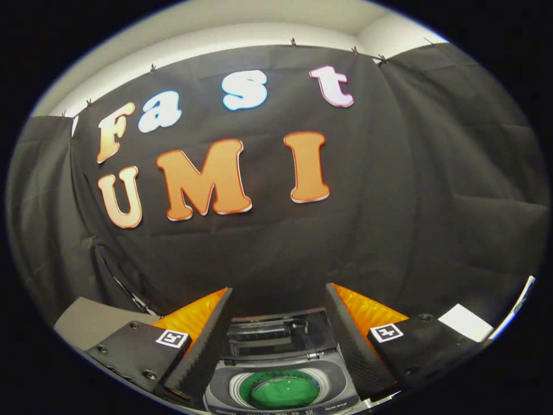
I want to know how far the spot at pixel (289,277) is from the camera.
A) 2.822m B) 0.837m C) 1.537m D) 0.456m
B
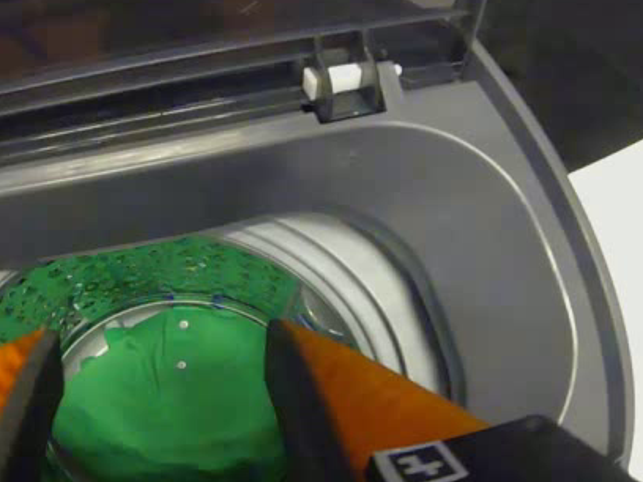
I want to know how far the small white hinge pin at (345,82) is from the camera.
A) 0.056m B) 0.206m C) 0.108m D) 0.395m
B
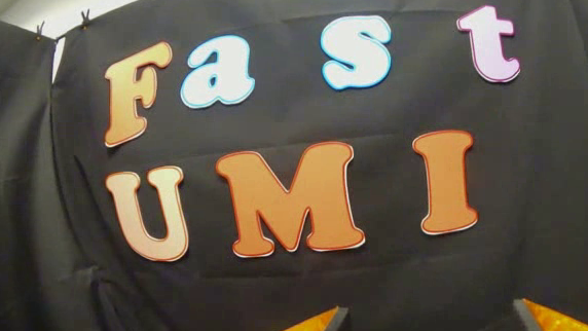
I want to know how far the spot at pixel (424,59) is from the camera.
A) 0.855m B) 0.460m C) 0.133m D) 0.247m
A
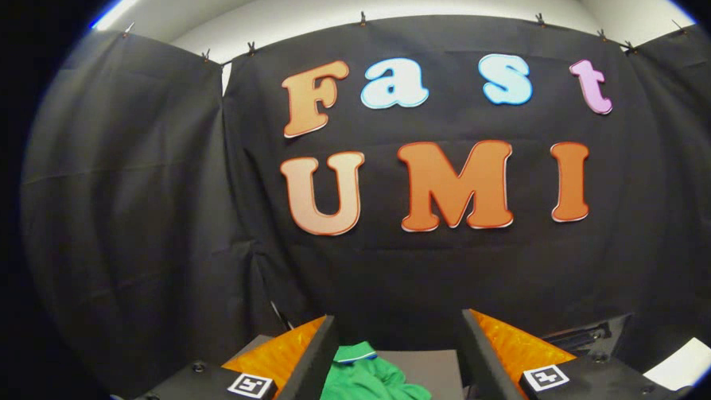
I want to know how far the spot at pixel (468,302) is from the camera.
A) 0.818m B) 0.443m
A
